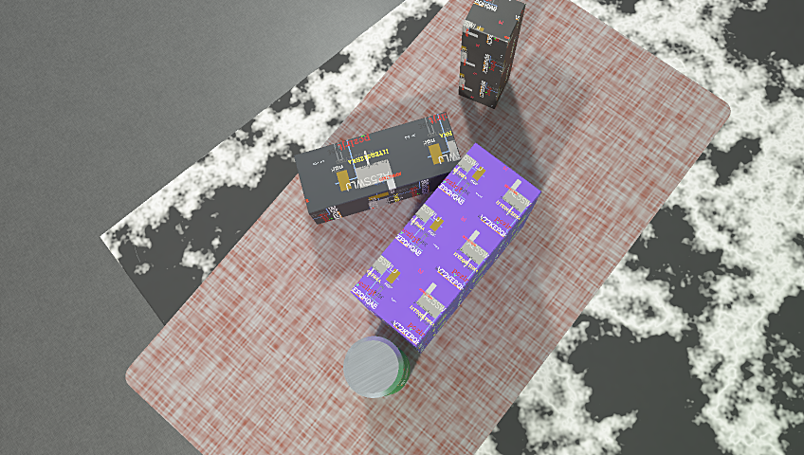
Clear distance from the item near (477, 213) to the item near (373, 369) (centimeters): 1.0
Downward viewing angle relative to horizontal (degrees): 76
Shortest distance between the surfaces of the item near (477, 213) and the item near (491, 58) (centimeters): 9.8
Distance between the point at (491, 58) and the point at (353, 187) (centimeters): 19.4
